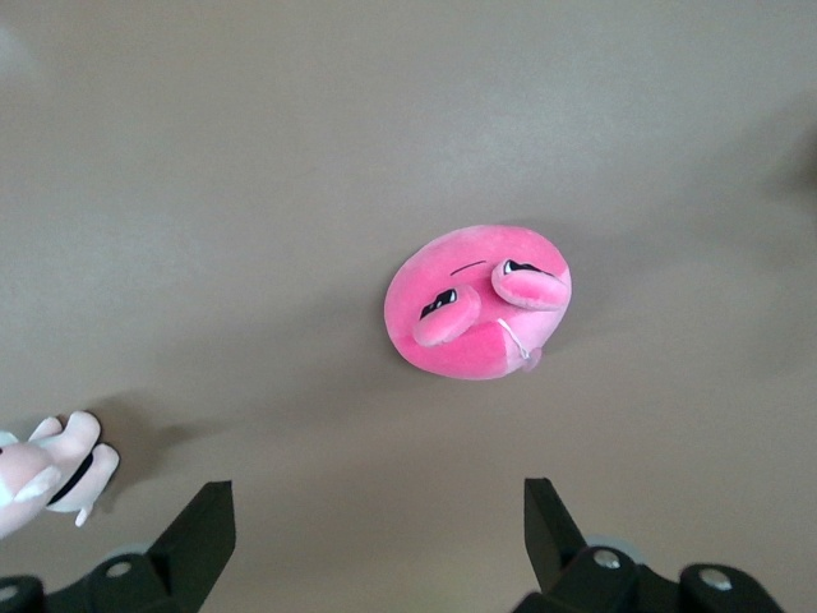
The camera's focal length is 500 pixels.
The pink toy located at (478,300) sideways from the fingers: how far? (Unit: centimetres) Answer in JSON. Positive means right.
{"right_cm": 6.5}
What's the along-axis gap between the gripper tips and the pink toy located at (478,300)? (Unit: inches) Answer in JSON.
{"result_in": 9.1}
